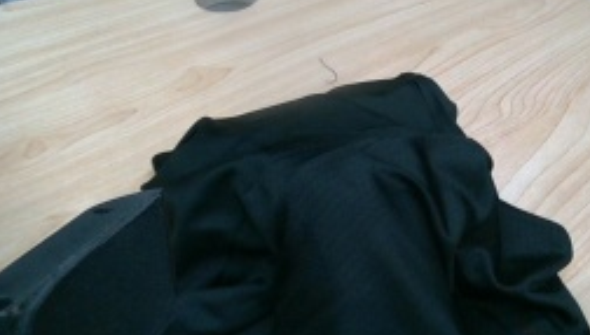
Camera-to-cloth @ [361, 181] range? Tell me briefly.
7.0in from the camera.
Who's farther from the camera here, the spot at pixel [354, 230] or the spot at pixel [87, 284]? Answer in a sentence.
The spot at pixel [354, 230] is further.
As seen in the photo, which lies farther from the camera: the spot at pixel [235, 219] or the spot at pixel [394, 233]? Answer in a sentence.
The farther one is the spot at pixel [235, 219].
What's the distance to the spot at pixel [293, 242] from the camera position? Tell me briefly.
About 6.8in from the camera.
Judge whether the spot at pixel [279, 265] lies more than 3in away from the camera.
yes
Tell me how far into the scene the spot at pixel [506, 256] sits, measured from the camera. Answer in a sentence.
It's about 7.5in away.
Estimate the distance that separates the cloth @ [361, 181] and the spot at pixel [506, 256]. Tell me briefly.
approx 2.7in
